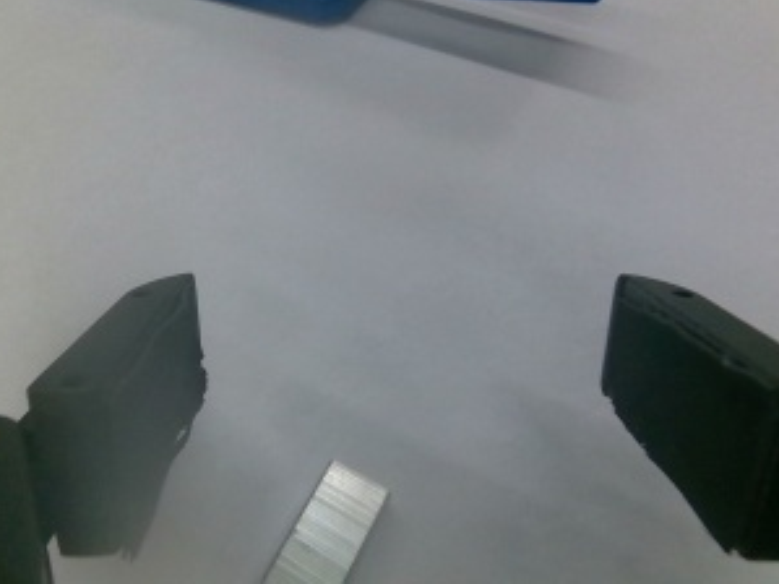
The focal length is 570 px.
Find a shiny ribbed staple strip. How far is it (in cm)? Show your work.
Pixel: (321, 546)
Edges: (300, 521), (359, 554)
Span in pixels = √((359 - 300)² + (554 - 521)²) = 68 px
True span ≈ 1.3 cm
Distance from the camera = focal length × true span / span in pixels = 570 × 1.3 / 68 = 10.9 cm
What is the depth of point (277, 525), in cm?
10.9
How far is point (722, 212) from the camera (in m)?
0.149
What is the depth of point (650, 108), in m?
0.173
